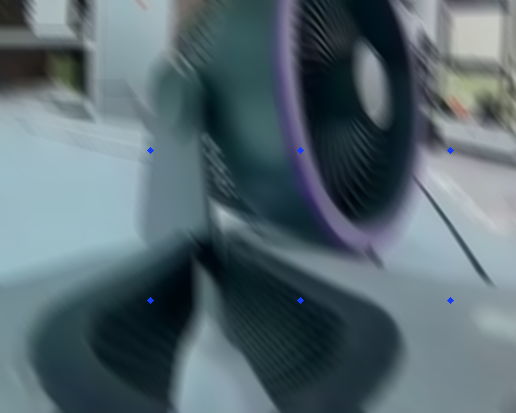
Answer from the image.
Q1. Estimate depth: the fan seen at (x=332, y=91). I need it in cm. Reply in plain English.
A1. 13 cm from the camera.

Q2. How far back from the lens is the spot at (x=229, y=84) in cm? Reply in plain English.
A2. The depth is 10 cm.

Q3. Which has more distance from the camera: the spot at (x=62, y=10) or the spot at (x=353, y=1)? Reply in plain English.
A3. The spot at (x=62, y=10), it's more distant.

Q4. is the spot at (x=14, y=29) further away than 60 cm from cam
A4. Yes

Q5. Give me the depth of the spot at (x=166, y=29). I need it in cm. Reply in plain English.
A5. Looks like 166 cm.

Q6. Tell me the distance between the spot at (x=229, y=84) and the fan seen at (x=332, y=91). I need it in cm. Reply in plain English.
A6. It comes to 6 cm.

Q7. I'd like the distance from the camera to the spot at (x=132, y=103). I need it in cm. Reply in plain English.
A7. Estimated at 178 cm.

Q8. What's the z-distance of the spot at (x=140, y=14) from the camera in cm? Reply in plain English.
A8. 150 cm.

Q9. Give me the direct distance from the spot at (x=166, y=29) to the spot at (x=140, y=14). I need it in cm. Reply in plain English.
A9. I get 23 cm.

